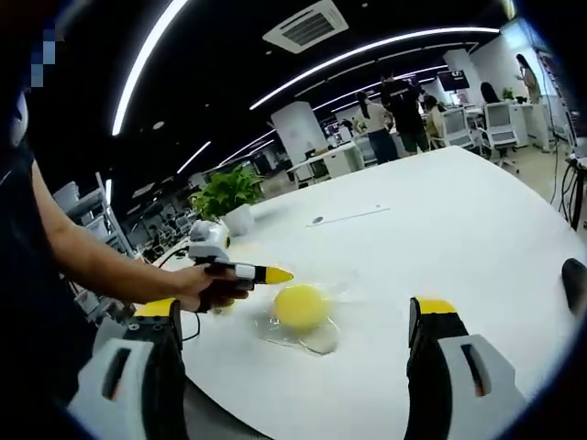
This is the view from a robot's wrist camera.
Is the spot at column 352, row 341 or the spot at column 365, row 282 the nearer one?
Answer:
The spot at column 352, row 341 is in front.
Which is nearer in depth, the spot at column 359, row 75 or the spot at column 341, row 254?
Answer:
That would be the spot at column 341, row 254.
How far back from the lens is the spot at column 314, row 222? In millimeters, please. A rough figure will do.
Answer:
It's roughly 663 millimetres from the lens.
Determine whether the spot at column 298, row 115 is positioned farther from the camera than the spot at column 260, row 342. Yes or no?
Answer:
yes
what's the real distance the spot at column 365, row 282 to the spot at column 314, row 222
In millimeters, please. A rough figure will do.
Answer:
~375 millimetres
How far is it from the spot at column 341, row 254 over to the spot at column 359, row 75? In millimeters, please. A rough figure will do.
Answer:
Looks like 5491 millimetres.
